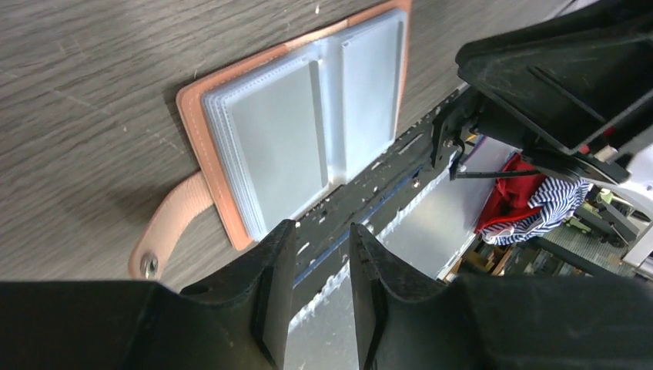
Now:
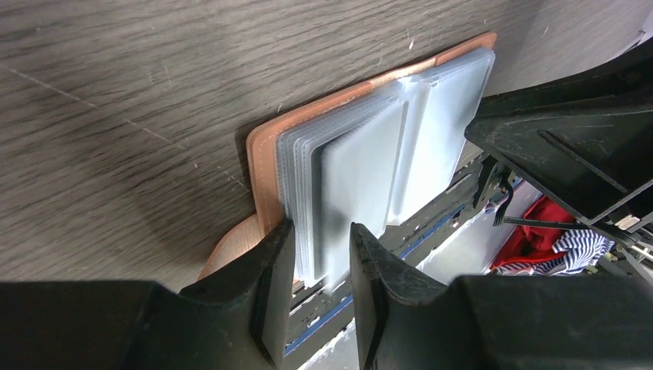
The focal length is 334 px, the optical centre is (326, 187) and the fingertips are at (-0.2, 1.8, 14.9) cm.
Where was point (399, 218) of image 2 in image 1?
[346, 174]
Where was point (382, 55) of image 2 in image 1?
[288, 20]
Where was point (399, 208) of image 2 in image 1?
[343, 165]
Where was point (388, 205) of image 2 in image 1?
[327, 160]
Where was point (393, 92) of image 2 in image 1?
[309, 52]
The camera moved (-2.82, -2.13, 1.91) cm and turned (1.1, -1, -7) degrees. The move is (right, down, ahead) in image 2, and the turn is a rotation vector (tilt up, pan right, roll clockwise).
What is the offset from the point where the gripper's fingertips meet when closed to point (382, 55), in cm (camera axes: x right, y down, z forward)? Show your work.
Same point in image 1: (288, 20)
Lens distortion: small
With the camera's turn undone = (288, 20) rotated by (-1.1, 1, 7) degrees = (314, 25)
Parallax in x = 314 - 382 = -68 px
Pixels from centre = 314 - 326 = -12 px
Depth = (focal length × move right - pixels from centre × move ahead) / parallax = (334 × (-2.82) - (-12) × 1.91) / (-68) = (-941.88 - (-22.92)) / (-68) = -918.96 / (-68) = 13.5 cm
Right of the camera = (x - centre x) × depth / focal length = (382 - 326) × 13.5 / 334 = 2.3 cm
Down from the camera = (y - centre y) × depth / focal length = (55 - 187) × 13.5 / 334 = -5.3 cm
From the fingertips = (right, down, depth) - fingertips = (2.3, -5.3, 13.5) - (-0.2, 1.8, 14.9) = (2.5, -7.1, -1.4) cm
Would the fingertips close on that exact spot? no
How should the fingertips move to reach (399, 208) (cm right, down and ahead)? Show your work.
Same point in image 1: (343, 165)
Lens distortion: small
With the camera's turn undone = (343, 165) rotated by (-1.1, 1, 7) degrees = (351, 174)
Parallax in x = 351 - 399 = -48 px
Pixels from centre = 351 - 326 = 25 px
Depth = (focal length × move right - pixels from centre × move ahead) / parallax = (334 × (-2.82) - 25 × 1.91) / (-48) = (-941.88 - 47.75) / (-48) = -989.63 / (-48) = 20.6 cm
Right of the camera = (x - centre x) × depth / focal length = (399 - 326) × 20.6 / 334 = 4.5 cm
Down from the camera = (y - centre y) × depth / focal length = (208 - 187) × 20.6 / 334 = 1.3 cm
From the fingertips = (right, down, depth) - fingertips = (4.5, 1.3, 20.6) - (-0.2, 1.8, 14.9) = (4.7, -0.5, 5.7) cm
Would the fingertips close on that exact spot? no
